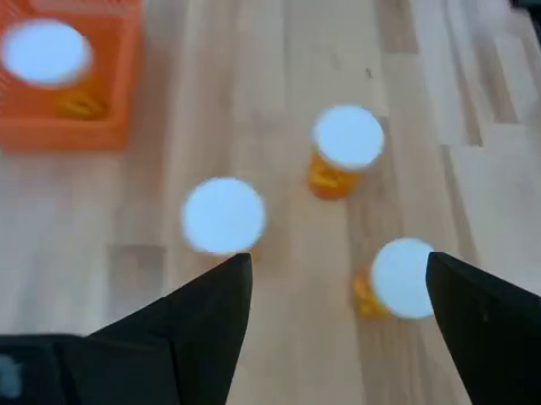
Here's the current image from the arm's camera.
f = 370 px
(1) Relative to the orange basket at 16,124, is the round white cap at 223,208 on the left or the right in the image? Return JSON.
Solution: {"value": "right"}
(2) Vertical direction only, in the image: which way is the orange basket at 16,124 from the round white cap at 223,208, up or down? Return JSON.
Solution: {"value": "up"}
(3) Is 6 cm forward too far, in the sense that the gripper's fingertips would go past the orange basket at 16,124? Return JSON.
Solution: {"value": false}
